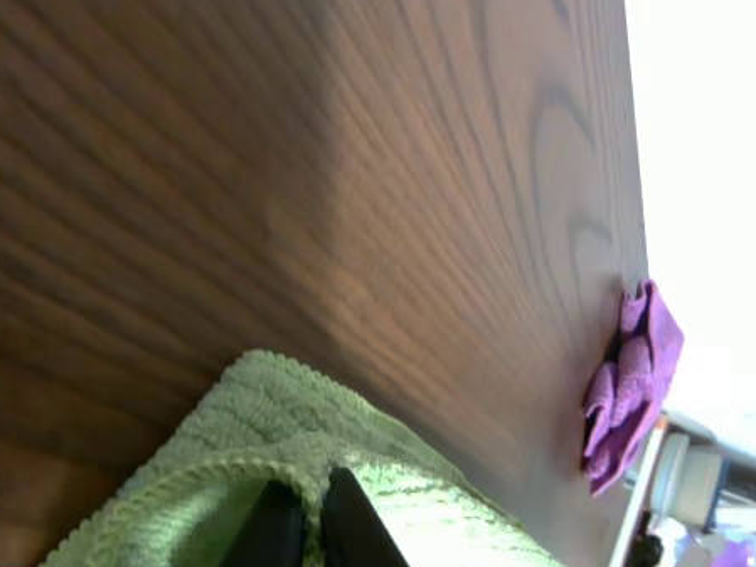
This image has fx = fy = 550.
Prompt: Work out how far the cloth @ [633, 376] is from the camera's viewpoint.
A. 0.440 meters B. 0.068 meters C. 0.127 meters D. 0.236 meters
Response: A

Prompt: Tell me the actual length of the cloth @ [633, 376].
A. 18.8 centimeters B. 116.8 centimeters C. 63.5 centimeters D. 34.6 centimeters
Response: A

